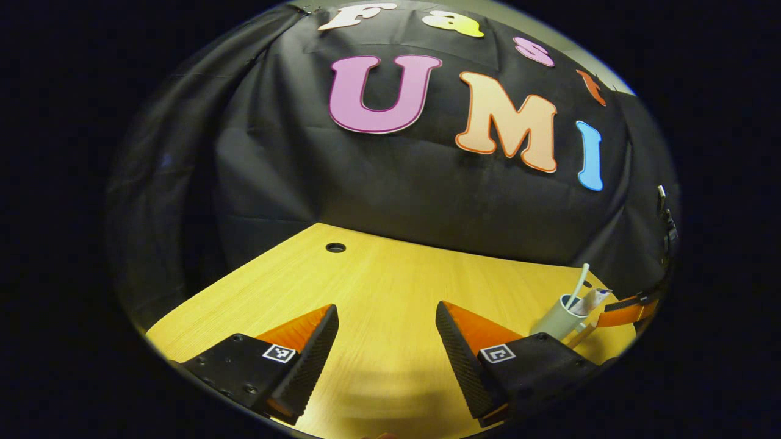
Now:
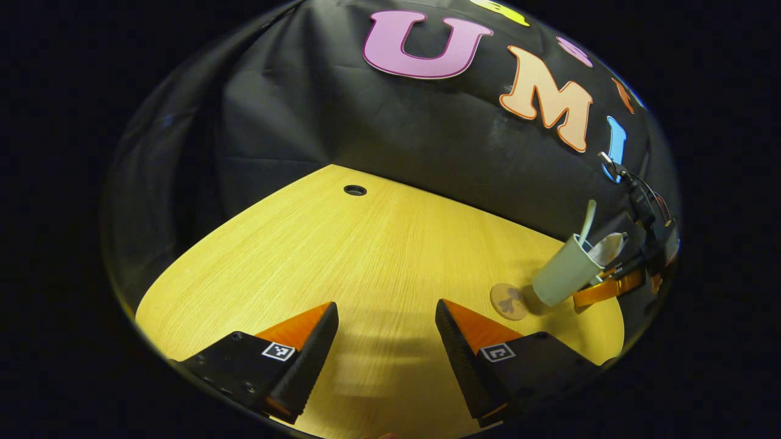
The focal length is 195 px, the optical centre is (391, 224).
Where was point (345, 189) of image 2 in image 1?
[327, 247]
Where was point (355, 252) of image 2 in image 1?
[329, 301]
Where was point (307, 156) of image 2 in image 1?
[295, 215]
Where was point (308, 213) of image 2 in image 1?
[294, 269]
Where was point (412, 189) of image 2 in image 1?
[390, 240]
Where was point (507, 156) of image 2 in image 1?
[475, 195]
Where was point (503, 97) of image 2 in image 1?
[459, 137]
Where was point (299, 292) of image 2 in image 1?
hidden
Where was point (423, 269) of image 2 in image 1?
[387, 314]
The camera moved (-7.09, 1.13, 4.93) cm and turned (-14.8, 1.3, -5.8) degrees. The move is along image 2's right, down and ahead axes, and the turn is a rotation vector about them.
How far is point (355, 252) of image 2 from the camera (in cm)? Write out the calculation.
In image 1: (329, 301)
Lens distortion: too large to triangulate
Estimated depth ≈ 27.2 cm
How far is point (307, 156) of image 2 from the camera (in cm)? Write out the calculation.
In image 1: (295, 215)
Lens distortion: too large to triangulate
Estimated depth ≈ 48.8 cm
